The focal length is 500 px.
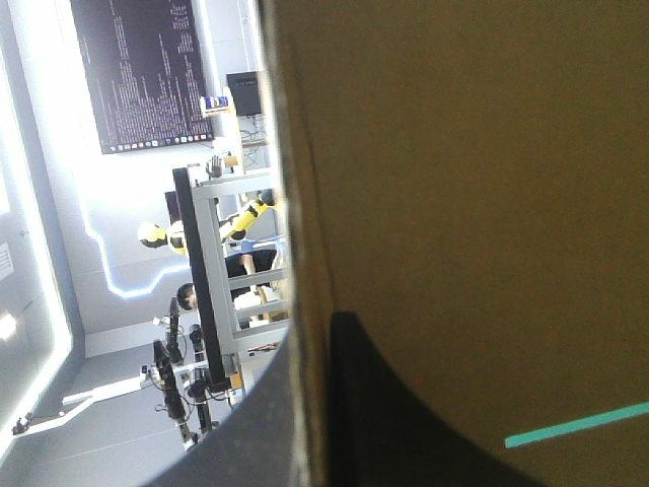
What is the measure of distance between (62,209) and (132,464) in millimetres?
2014

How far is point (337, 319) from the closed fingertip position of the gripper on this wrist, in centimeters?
1.3

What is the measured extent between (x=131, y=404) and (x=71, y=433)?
371mm

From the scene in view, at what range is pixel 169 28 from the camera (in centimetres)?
397.8

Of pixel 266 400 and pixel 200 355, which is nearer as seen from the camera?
pixel 266 400

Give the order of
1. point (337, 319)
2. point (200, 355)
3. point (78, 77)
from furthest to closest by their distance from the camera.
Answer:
point (78, 77) → point (200, 355) → point (337, 319)

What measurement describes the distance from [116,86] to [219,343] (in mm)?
2871

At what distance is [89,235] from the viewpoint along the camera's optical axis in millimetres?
3932

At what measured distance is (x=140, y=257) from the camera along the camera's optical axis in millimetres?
4027

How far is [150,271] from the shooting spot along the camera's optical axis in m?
4.05

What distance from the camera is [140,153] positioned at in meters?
3.98

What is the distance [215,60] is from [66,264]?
1.98m

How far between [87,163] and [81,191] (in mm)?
216

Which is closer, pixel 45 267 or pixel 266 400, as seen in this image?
pixel 266 400

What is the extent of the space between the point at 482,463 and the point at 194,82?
427.2 centimetres

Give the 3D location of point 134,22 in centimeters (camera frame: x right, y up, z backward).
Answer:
(-143.9, 151.7, -391.8)

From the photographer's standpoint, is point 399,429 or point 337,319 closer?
point 399,429

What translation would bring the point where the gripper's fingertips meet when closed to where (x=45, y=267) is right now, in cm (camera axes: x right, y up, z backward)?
(-200.7, -32.5, -357.1)

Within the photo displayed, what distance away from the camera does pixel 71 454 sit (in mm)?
2967

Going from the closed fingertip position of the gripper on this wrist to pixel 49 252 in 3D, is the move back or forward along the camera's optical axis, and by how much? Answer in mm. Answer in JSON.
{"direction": "forward", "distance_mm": 3601}

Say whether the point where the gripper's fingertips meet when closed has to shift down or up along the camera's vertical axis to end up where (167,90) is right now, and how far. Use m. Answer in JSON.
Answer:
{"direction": "up", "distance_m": 1.051}

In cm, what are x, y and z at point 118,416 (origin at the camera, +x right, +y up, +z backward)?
(-129.3, -126.8, -324.0)

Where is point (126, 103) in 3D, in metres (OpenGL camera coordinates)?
(-1.519, 0.898, -3.951)

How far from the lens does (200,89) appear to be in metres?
4.07

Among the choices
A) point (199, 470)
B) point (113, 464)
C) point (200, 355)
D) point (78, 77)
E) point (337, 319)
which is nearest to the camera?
point (199, 470)

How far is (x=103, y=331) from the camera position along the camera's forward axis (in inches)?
156.60

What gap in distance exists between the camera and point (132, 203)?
3.99 metres
